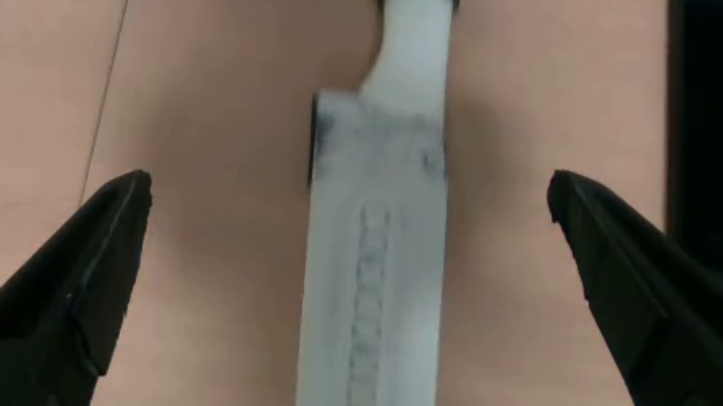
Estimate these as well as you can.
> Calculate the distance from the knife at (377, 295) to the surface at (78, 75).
It comes to 13.7 centimetres.
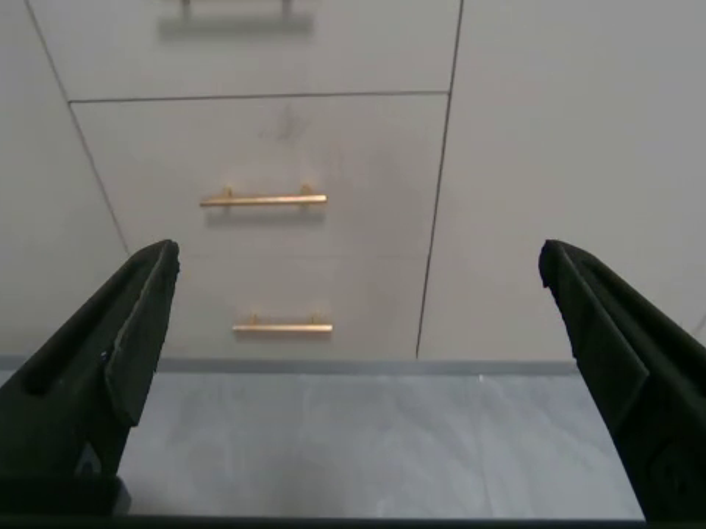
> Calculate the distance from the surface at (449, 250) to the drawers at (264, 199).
It comes to 27.3 centimetres.
